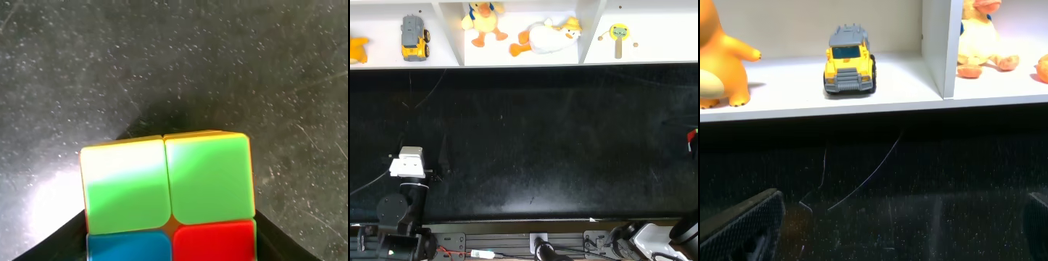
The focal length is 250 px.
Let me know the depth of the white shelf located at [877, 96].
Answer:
31.3 cm.
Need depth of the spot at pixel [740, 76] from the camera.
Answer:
30.7 cm.
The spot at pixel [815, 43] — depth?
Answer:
45.1 cm.
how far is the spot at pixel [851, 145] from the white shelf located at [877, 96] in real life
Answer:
11.0 cm.
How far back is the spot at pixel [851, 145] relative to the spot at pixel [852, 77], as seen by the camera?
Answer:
10.4 cm.
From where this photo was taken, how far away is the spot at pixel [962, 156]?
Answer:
35.4 cm.
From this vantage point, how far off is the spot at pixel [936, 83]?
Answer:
32.5 cm.
